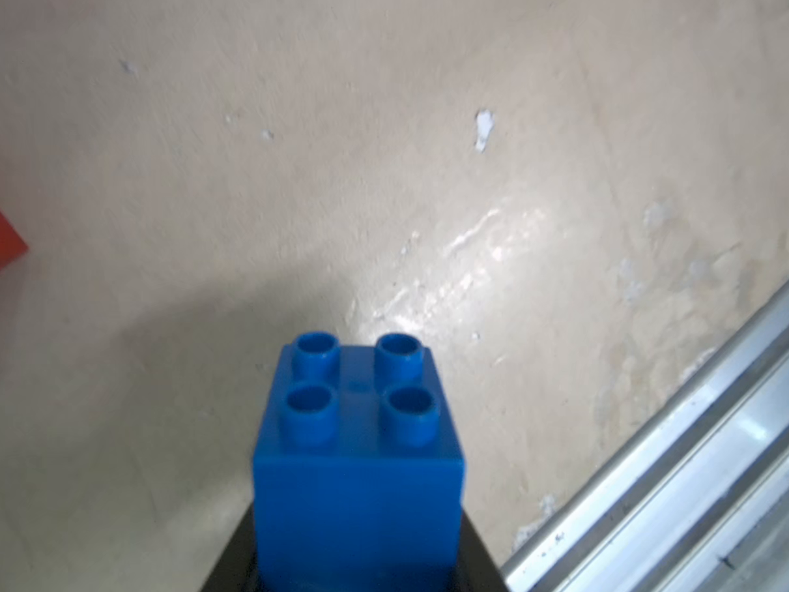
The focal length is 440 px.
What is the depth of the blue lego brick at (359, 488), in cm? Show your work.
Physical size ≈ 3.1 cm
Edge pixels: (254, 487), (461, 490)
Apparent size = √((461 - 254)² + (490 - 487)²) = 207 px
Depth = focal length · physical size / apparent size = 440 · 3.1 / 207 = 6.6 cm
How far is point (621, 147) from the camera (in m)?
0.136
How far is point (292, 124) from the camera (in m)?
0.115
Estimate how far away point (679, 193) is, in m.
0.142
